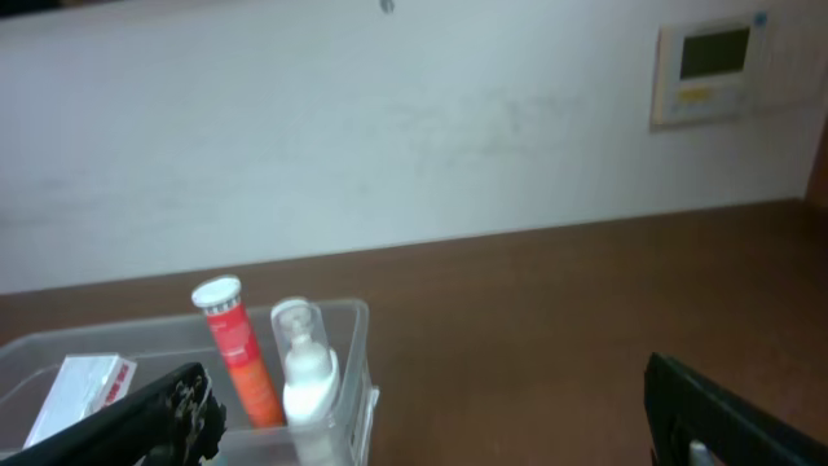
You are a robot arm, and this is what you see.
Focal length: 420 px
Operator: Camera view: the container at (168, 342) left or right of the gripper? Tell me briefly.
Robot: Should be left.
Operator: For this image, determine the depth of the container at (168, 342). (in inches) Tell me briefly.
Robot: Somewhere near 14.6 inches.
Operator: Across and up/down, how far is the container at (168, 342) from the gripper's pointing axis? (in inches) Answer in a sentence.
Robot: You'd move 8.5 inches to the left and 6.8 inches down.
